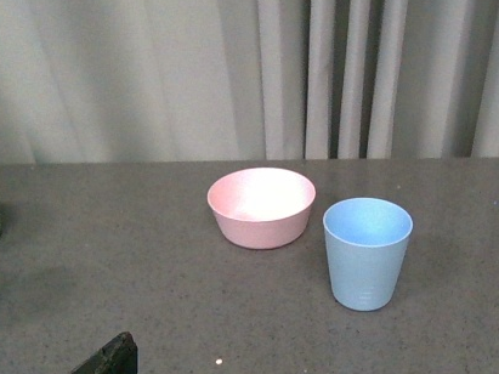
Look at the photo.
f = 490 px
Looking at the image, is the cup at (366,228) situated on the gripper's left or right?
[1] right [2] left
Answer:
1
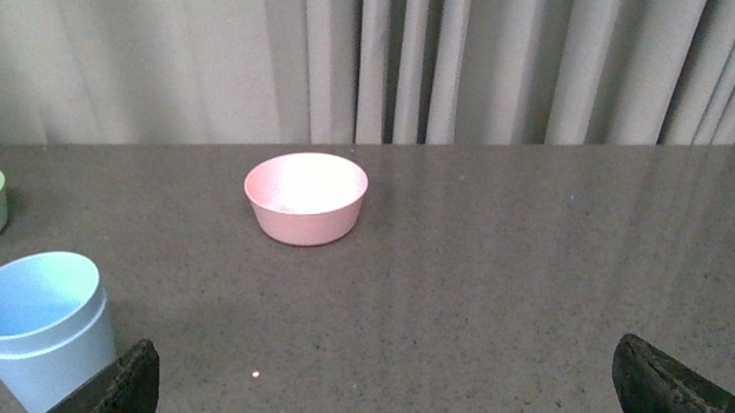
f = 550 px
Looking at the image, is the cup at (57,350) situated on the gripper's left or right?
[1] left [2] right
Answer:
1
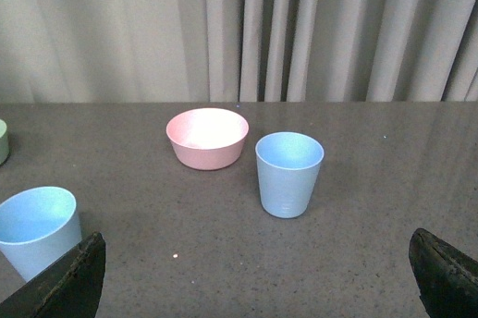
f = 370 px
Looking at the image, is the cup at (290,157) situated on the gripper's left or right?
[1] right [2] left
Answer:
1
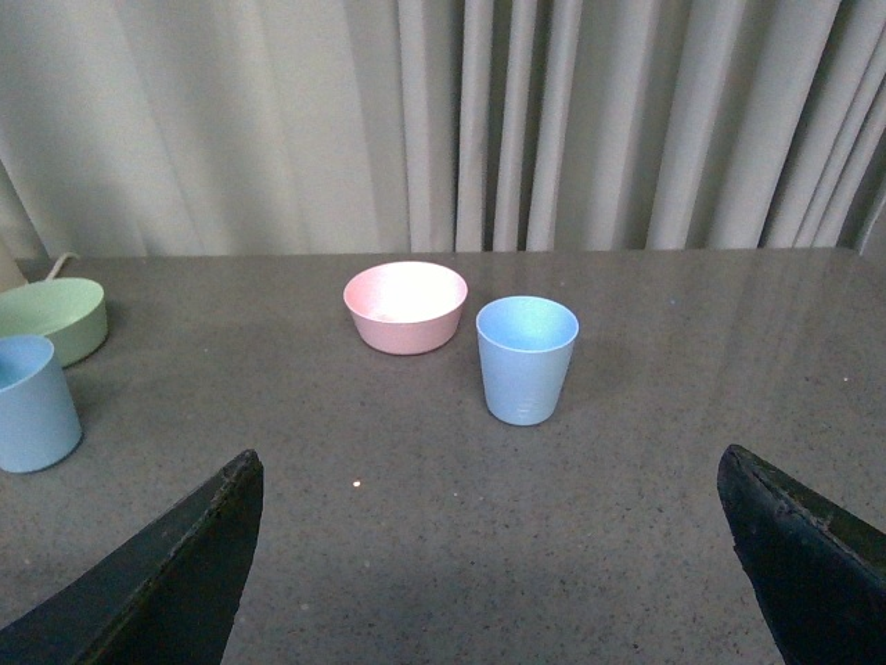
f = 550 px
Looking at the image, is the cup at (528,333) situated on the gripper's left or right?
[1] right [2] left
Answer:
1
